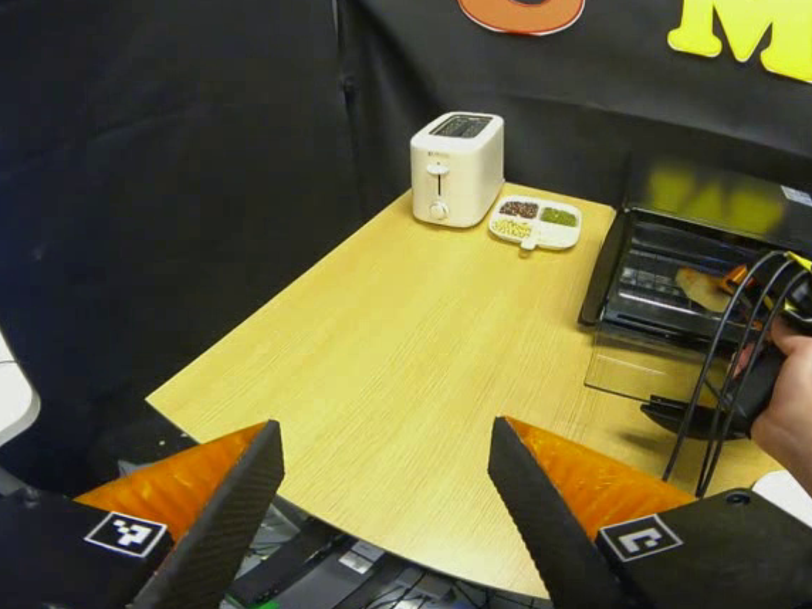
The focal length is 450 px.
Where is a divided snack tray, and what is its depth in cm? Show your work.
Location: (535, 220)
Endpoints: (490, 215), (579, 233)
Span in pixels = sqrt((579 - 490)^2 + (233 - 215)^2) = 91 px
Actual span: about 16.2 cm
Distance = focal length * actual span / span in pixels = 450 * 16.2 / 91 = 80.1 cm
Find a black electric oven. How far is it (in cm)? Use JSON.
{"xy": [716, 207], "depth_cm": 44.1}
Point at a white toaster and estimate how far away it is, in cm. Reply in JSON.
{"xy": [456, 166], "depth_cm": 70.8}
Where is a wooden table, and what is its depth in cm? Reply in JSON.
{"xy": [378, 342], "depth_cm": 52.9}
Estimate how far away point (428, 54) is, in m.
0.955
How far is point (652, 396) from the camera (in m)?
0.354
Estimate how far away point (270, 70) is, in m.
0.828
